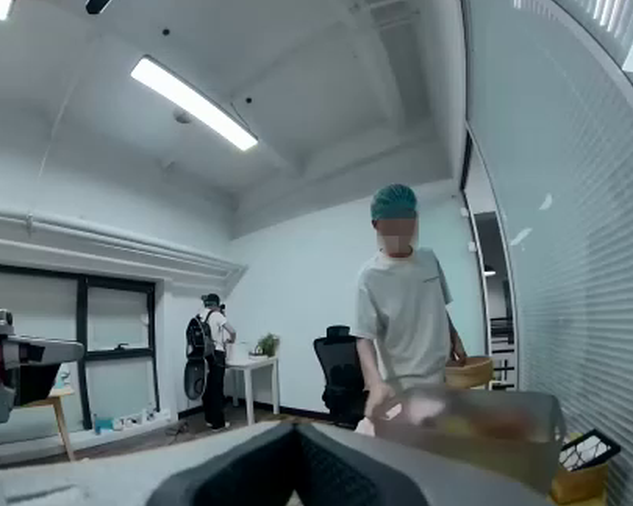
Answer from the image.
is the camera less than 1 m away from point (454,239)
No.
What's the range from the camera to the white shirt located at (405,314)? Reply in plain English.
The white shirt located at (405,314) is at a depth of 0.96 m.
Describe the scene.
A person in a teal head covering and a pale T-shirt stands in a white room, reaching toward a translucent bin in front of them. Another person with a black backpack stands by a white table near the back wall. Dark gripper parts show at the bottom edge, and a long light hangs from the ceiling.
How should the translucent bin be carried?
Keep it level, supporting both sides
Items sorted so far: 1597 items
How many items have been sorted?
So far, 1597 items have been sorted.
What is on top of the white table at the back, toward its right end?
A green plant
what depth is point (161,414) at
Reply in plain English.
From the lens, point (161,414) is about 2.26 m away.
